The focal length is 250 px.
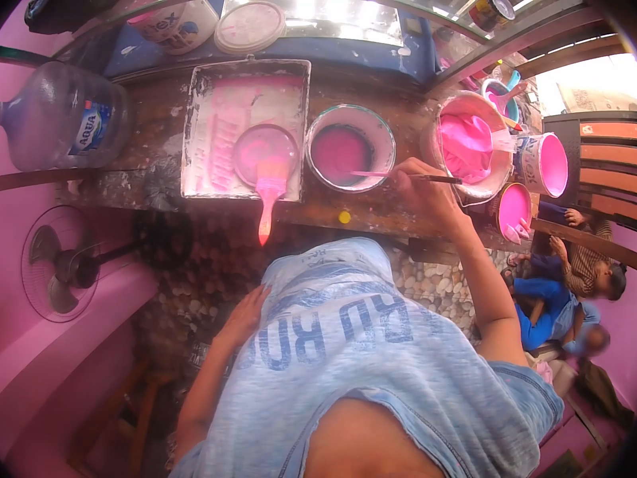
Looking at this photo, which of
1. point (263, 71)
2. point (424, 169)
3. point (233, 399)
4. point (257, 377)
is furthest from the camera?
point (263, 71)

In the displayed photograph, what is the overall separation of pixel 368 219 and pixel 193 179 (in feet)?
1.456

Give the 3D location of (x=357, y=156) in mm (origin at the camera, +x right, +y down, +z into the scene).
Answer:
(92, -193, 551)

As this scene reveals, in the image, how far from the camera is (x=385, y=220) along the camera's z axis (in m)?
0.615

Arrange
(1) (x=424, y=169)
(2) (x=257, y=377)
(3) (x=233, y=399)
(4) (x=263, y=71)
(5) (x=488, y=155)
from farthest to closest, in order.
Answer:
(4) (x=263, y=71) > (5) (x=488, y=155) > (1) (x=424, y=169) > (2) (x=257, y=377) > (3) (x=233, y=399)

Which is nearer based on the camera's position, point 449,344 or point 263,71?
point 449,344

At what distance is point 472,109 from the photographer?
0.450 m

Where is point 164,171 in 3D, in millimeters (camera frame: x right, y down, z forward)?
(-384, -170, 509)

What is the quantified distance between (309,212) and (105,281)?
3.324 feet

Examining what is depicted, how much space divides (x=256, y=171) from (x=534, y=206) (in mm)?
928

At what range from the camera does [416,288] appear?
1479 mm

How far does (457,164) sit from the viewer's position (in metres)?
0.518

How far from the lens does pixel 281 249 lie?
143.0 centimetres

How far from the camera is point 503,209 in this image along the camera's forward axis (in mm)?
511

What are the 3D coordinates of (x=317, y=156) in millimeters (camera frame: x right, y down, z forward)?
(-2, -191, 546)

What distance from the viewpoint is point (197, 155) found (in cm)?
51.2

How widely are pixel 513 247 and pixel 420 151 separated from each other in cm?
48.2

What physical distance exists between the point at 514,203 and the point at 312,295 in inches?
23.21

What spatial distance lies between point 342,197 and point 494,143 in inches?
15.77

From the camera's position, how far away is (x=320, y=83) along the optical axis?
0.506 m

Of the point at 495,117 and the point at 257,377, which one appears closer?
the point at 257,377

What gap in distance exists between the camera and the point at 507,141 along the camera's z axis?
0.395 m

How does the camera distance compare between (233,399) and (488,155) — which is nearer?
(233,399)
